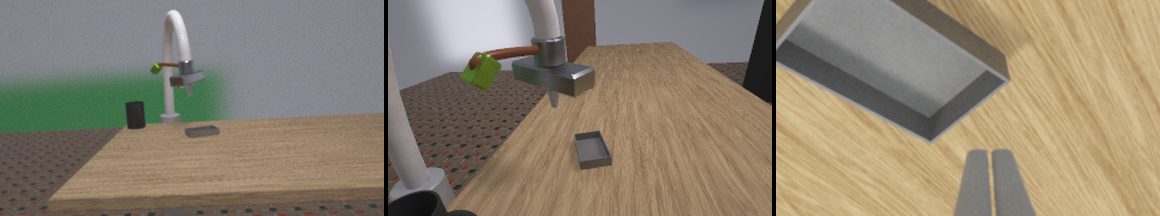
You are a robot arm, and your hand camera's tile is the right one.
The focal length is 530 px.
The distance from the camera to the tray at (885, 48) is 28.6 cm.
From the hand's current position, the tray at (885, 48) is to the left.
